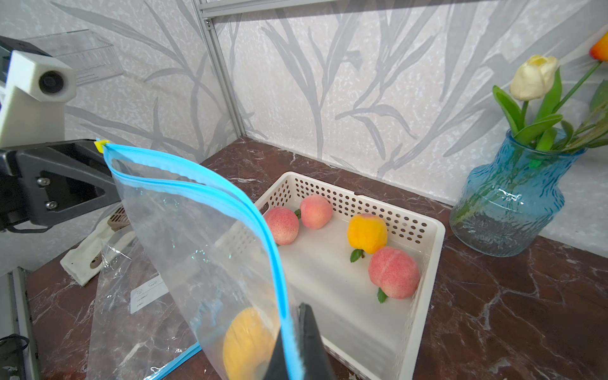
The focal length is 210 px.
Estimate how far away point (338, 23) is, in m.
0.469
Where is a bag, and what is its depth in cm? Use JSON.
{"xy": [142, 337], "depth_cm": 38.0}
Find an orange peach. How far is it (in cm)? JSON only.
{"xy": [315, 207], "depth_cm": 45.5}
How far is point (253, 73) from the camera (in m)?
0.704
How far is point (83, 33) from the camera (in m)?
0.503
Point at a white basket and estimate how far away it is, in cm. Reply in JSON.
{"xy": [372, 334], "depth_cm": 33.5}
